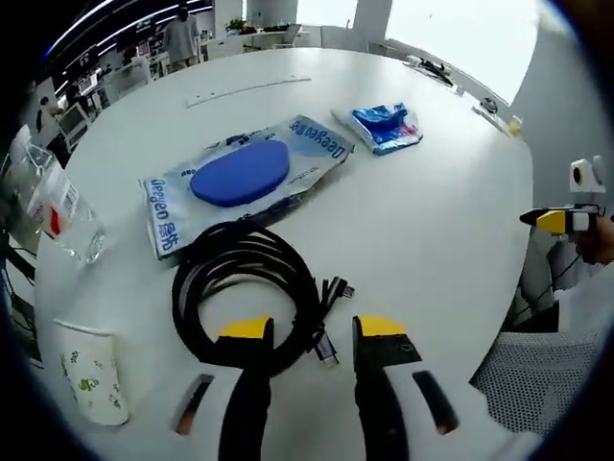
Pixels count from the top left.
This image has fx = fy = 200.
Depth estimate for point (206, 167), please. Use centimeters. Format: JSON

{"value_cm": 18.3}

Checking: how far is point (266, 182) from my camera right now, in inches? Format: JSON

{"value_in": 7.0}

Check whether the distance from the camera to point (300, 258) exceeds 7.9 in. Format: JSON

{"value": false}

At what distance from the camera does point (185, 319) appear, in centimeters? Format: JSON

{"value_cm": 11.3}

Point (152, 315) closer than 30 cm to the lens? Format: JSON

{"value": true}

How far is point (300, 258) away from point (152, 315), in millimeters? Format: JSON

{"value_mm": 136}

